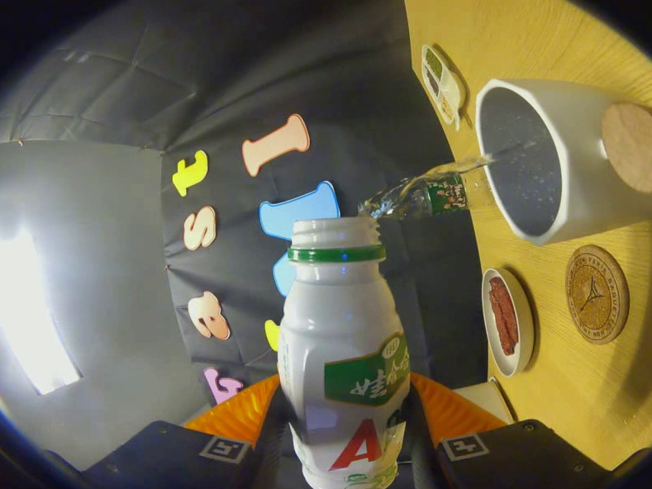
- the small dish near (507,320) or the white bottle near (342,348) farther away: The small dish
- the surface at (140,277) or the surface at (524,268) farther away: The surface at (140,277)
- the surface at (244,242) or the surface at (431,139) farther away: The surface at (244,242)
- the surface at (408,111) or the surface at (502,166) farther away: The surface at (408,111)
- the surface at (340,162) depth: 81 centimetres
- range the small dish near (507,320) to the white bottle near (342,348): 32 centimetres
